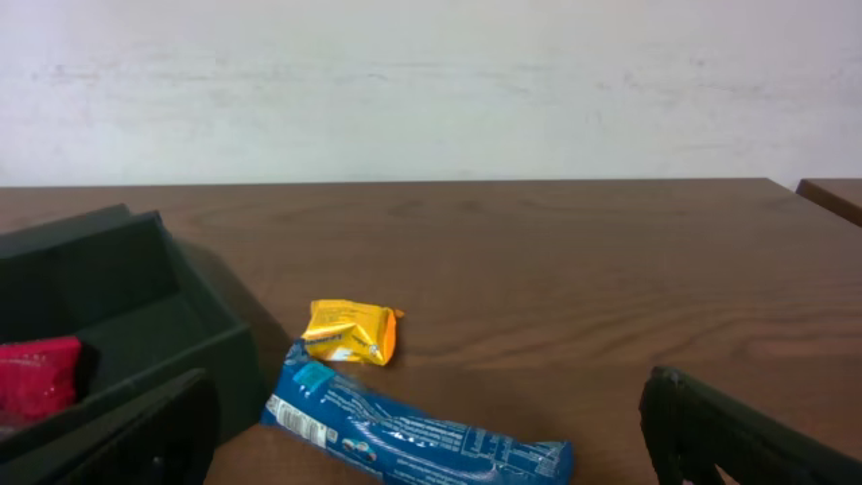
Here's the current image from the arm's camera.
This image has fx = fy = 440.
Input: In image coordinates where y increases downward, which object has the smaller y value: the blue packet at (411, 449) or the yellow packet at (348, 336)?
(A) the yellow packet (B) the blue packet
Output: (A) the yellow packet
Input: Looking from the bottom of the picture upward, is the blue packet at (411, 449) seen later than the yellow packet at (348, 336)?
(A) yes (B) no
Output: (B) no
